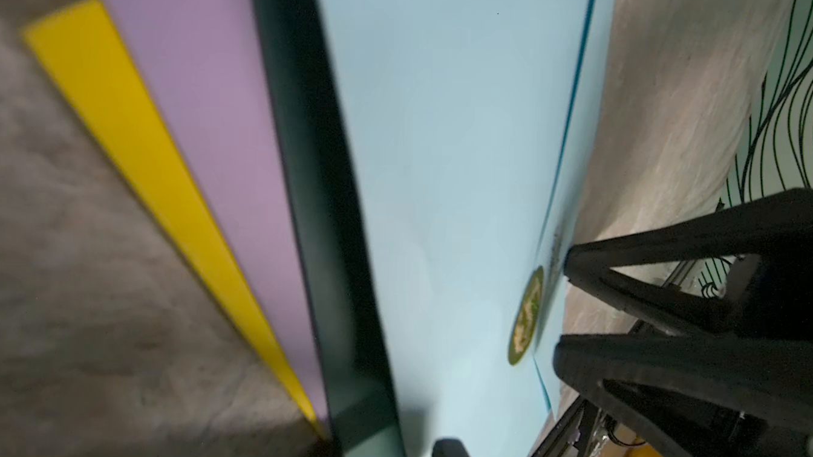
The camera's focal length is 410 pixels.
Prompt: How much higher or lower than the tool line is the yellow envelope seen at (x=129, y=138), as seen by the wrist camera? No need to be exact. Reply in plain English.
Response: Just 3 inches up.

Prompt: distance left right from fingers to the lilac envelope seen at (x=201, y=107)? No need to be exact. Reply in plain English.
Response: 1 inch left, more or less.

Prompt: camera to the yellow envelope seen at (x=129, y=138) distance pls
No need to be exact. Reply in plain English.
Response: Around 2 inches.

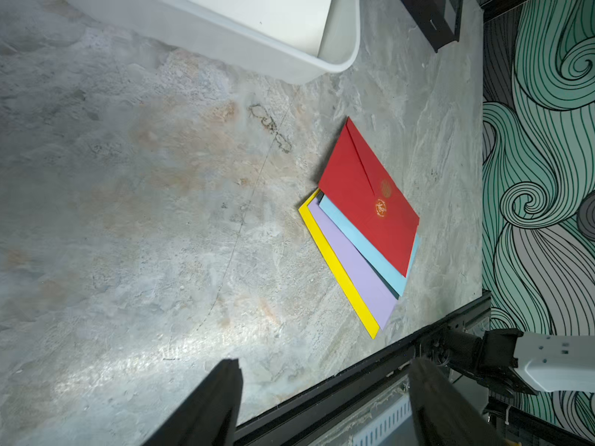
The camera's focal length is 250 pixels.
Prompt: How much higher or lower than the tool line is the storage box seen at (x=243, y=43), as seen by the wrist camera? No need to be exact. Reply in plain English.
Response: Just 5 inches up.

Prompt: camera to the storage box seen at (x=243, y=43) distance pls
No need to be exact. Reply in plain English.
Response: Around 7 inches.

